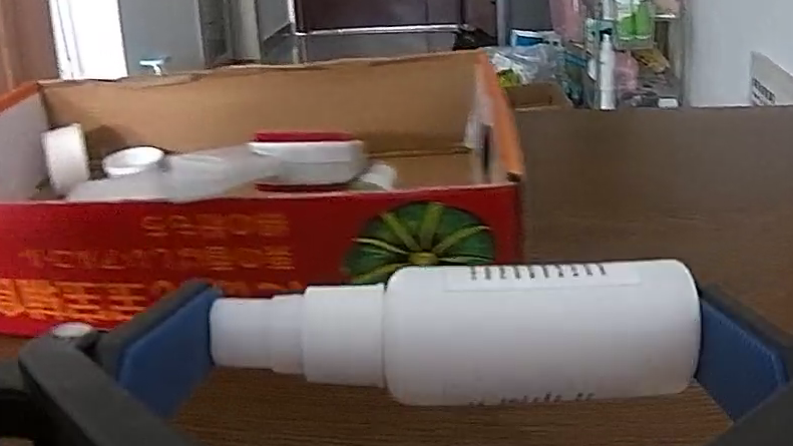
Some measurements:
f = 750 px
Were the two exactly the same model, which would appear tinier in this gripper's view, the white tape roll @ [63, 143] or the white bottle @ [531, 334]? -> the white tape roll
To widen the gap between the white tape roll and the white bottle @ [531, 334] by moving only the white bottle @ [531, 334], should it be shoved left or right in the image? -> right
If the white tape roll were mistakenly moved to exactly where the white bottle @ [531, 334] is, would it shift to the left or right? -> right
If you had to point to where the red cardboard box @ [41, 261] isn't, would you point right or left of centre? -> right
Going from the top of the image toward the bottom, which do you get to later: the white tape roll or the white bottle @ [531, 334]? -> the white bottle
